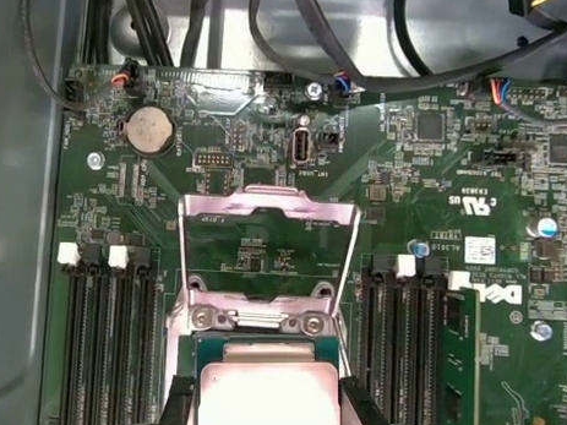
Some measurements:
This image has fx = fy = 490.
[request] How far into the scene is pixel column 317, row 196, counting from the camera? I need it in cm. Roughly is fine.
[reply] About 21 centimetres from the camera.
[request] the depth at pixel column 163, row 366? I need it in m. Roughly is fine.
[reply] Somewhere near 0.20 metres.
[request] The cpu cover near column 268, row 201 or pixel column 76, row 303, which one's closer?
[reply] The nearer one is the cpu cover near column 268, row 201.
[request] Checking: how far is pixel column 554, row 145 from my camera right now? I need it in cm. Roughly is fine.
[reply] 22 centimetres or so.
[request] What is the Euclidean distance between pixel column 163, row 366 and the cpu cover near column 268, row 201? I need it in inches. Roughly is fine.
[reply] The distance is about 4 inches.
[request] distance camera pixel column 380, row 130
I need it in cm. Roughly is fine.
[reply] The depth is 22 centimetres.
